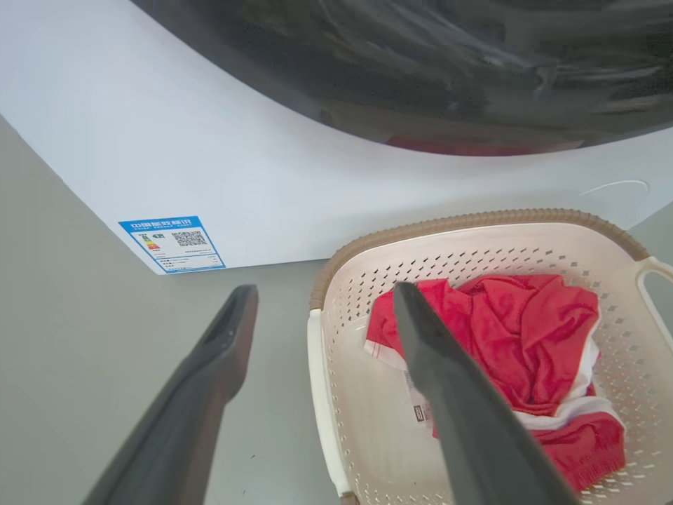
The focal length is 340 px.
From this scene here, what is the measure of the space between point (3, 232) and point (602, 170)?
710 mm

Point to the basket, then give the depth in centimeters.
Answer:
(655,393), 27.8 centimeters

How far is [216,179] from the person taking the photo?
0.275 metres

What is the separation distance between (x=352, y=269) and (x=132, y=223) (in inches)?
8.08

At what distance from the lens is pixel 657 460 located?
0.836ft

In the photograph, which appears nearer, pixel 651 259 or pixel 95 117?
pixel 95 117

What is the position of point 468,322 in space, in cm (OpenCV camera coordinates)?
(13.9, 7.5, 36.2)

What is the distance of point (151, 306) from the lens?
0.409 metres

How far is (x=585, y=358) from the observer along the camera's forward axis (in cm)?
28.0

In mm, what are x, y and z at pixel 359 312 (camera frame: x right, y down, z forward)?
(26, 68, 388)

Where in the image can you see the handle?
(317, 393)

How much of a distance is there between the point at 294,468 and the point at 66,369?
0.278 meters

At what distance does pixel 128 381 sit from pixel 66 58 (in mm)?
324

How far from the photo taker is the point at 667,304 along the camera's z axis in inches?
16.62

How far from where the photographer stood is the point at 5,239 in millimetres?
435

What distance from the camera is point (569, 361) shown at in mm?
286

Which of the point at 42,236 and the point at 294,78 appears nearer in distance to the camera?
the point at 294,78

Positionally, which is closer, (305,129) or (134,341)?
(305,129)

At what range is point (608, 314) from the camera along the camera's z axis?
1.044ft
